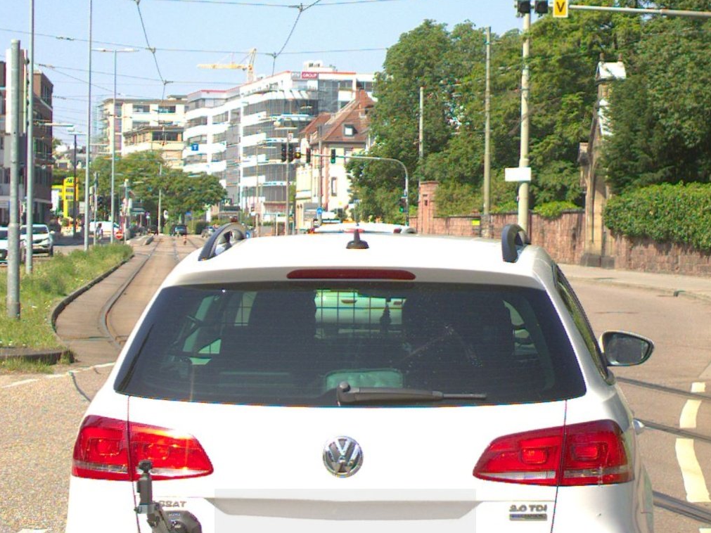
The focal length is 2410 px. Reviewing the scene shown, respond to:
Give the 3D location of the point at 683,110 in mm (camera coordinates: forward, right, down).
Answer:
(73986, 10080, -4770)

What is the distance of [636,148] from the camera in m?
75.9

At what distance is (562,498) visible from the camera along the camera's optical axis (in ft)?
20.1

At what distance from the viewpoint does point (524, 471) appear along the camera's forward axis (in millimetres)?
6124

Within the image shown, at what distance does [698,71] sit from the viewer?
73556mm

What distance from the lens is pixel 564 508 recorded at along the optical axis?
6.22 m

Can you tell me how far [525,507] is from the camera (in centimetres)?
614

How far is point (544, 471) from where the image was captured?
6.19m

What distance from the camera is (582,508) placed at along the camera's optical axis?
6201 mm

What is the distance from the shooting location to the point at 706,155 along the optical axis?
74.9m

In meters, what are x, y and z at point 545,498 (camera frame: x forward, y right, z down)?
(6.12, 0.48, 0.58)

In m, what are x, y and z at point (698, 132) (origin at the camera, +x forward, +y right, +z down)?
(73.70, 10.49, -4.06)
